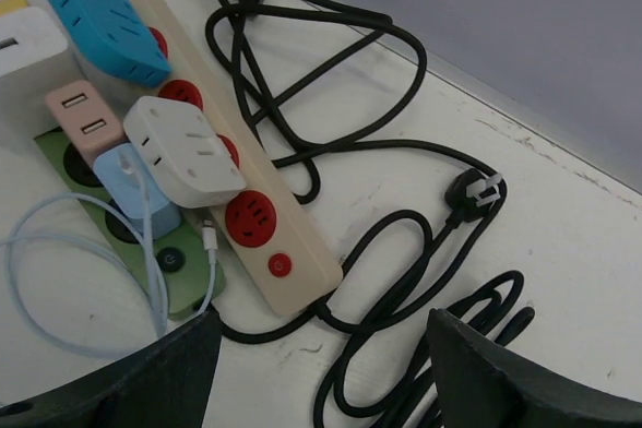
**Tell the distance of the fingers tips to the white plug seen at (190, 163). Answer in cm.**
13.1

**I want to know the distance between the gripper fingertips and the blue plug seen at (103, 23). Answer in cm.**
21.0

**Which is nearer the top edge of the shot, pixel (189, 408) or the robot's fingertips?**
The robot's fingertips.

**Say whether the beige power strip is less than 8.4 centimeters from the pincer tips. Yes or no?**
No.

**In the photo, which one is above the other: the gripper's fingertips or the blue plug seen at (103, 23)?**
The blue plug seen at (103, 23).

